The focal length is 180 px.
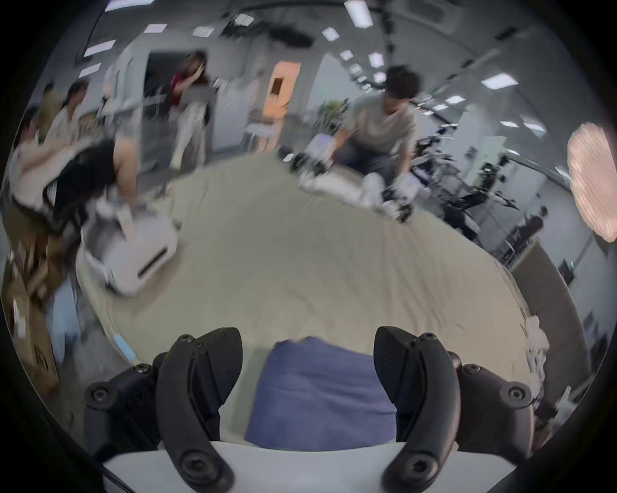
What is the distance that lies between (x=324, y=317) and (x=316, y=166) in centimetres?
62.4

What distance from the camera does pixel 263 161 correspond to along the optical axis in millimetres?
762

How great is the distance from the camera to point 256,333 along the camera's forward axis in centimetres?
25.9

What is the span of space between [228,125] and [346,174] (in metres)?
1.825

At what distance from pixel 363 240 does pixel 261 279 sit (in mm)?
312

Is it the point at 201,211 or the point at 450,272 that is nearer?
the point at 201,211

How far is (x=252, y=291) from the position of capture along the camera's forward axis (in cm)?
31.1

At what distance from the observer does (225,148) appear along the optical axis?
1972 millimetres

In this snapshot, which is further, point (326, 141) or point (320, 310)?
point (326, 141)

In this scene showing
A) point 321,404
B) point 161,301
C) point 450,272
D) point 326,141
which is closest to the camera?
point 321,404

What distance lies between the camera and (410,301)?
0.387 m

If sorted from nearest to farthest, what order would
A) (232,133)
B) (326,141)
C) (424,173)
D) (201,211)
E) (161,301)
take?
(161,301), (201,211), (326,141), (232,133), (424,173)

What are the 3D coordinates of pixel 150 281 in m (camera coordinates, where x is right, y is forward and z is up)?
(-0.296, 0.250, -0.065)

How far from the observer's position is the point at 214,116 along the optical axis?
1.518 metres

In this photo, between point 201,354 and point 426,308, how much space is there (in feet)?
1.599

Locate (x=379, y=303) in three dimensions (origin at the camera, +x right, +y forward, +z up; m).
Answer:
(0.151, 0.363, -0.123)

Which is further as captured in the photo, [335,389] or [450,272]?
[450,272]

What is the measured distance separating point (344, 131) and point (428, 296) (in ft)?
3.664

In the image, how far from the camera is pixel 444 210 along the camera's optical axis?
2.245 m

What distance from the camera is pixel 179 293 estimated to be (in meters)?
0.260

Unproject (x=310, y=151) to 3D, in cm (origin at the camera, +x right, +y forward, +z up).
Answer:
(0.6, 70.8, 40.9)

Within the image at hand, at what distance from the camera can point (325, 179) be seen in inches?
27.78

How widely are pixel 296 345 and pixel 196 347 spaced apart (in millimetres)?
222
